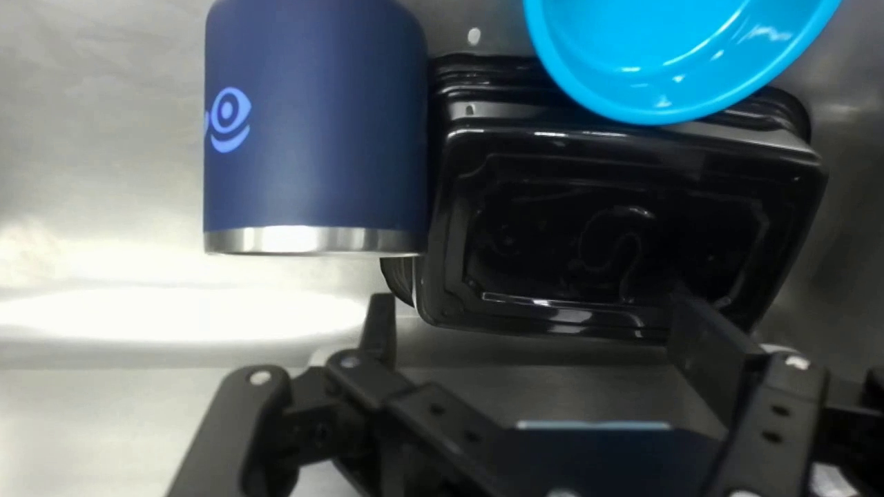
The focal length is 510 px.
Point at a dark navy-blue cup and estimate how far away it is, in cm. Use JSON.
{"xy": [314, 145], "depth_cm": 16.8}
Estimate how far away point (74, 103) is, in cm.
24.0
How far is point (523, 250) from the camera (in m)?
0.236
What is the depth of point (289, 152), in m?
0.167
